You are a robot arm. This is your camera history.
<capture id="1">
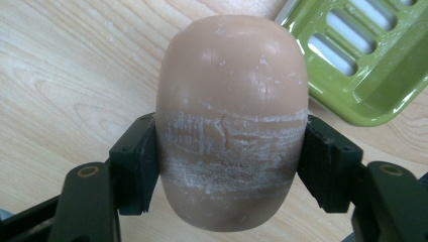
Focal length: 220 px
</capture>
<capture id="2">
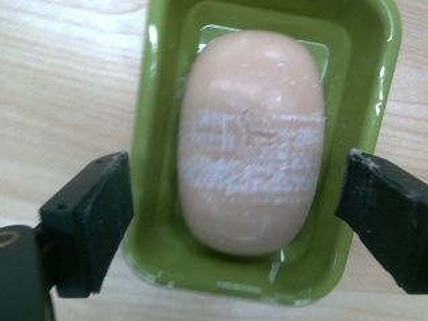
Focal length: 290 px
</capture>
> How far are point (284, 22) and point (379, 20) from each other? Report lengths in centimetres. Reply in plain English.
I'd say 3.8 cm.
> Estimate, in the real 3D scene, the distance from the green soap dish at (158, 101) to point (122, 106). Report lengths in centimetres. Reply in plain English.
4.0 cm or so.
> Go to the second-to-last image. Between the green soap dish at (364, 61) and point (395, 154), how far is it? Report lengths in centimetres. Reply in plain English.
Roughly 9.5 cm in a straight line.
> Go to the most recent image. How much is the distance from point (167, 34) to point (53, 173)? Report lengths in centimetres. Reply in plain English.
9.4 cm
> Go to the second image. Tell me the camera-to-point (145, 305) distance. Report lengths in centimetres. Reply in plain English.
16.0 cm, roughly.
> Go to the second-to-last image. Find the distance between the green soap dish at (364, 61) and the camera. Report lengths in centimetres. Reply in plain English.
It's 14.8 cm away.
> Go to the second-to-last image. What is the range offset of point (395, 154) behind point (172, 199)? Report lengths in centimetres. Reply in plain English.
Close to 10.1 cm.
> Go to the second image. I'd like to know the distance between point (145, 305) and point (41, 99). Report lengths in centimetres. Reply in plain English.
I get 12.0 cm.
